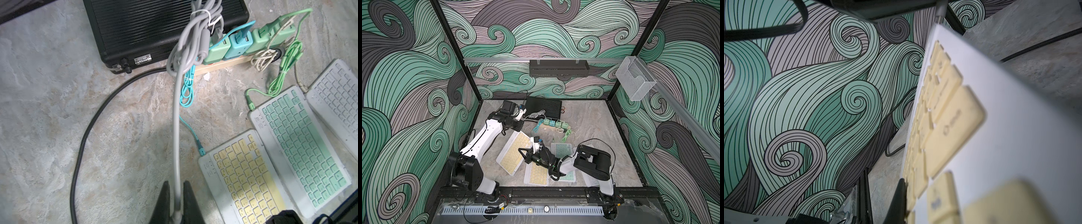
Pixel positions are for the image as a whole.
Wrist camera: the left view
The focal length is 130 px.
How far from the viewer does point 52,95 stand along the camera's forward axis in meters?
0.26

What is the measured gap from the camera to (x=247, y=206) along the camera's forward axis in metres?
0.27

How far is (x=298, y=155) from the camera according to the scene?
28.7 cm

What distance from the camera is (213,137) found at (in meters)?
0.28

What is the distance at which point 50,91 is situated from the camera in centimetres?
25.8

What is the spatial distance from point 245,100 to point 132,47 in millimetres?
264

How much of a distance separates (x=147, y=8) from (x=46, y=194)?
1.234 ft

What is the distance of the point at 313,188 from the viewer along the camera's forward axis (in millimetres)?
281

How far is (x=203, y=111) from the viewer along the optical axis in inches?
11.10

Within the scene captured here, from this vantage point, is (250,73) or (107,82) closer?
(107,82)

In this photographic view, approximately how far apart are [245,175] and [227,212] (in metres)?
0.08

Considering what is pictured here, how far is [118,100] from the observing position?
0.27 metres

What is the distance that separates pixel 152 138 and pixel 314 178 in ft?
1.23

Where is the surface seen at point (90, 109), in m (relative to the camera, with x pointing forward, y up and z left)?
(0.261, 0.009, 0.178)

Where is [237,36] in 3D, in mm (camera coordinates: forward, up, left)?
(214, 124, -104)

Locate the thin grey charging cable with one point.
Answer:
[175,136]

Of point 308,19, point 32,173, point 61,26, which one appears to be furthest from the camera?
point 308,19

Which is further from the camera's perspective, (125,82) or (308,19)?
(308,19)
